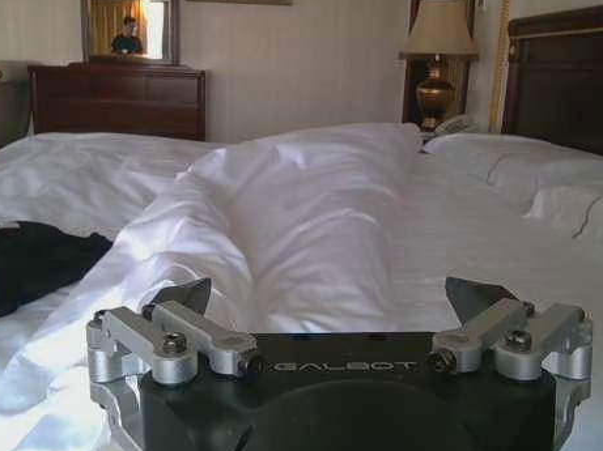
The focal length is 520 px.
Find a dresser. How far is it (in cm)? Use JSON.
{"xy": [106, 97], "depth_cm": 347.5}
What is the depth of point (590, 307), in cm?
82.9
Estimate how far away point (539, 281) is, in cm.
93.8
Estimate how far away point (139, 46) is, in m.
3.847
